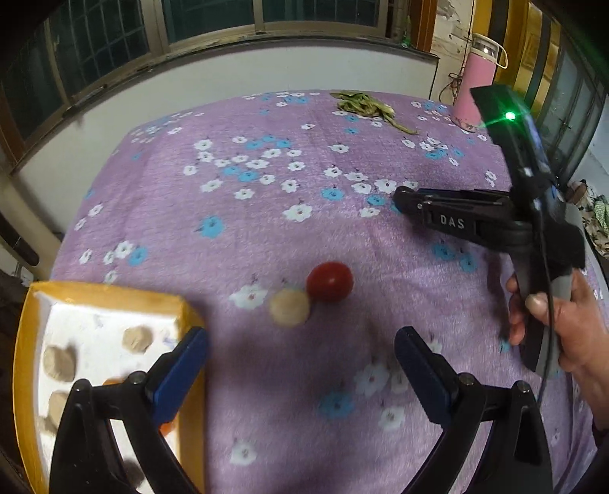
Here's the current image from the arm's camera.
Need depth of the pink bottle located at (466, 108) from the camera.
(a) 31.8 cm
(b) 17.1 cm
a
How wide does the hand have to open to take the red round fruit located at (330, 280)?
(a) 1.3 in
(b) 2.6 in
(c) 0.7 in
a
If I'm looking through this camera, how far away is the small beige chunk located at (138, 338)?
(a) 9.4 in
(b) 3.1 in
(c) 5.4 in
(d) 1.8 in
c
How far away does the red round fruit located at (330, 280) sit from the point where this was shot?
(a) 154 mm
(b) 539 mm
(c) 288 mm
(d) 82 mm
a
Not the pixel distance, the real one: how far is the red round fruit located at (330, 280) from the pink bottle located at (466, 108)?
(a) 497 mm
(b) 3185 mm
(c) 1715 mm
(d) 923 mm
a
